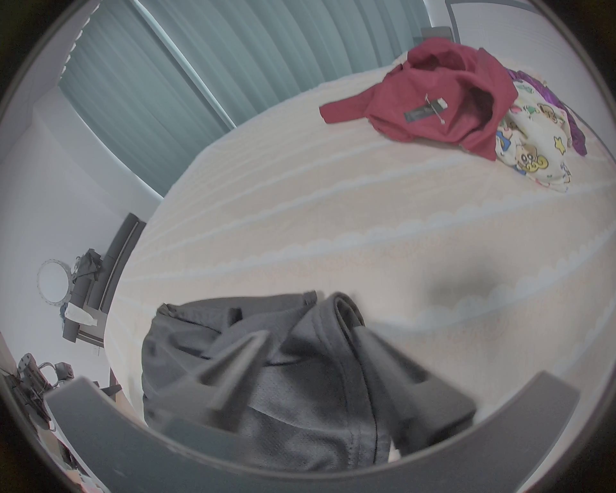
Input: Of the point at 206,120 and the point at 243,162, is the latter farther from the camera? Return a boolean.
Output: False
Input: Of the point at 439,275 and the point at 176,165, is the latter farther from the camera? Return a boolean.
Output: True
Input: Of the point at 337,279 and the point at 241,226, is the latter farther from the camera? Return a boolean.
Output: True
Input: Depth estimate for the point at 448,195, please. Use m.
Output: 0.128
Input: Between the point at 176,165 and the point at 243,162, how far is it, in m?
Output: 1.875
